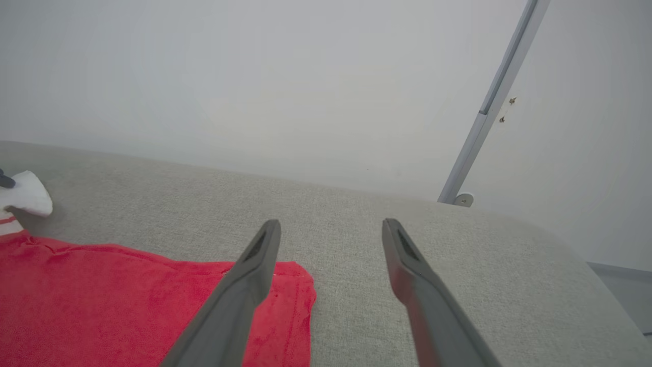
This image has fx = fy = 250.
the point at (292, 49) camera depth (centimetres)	41.0
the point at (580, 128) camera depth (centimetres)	48.6
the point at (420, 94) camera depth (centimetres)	43.5
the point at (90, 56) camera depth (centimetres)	43.5
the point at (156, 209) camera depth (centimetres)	29.6
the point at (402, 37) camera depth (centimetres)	39.3
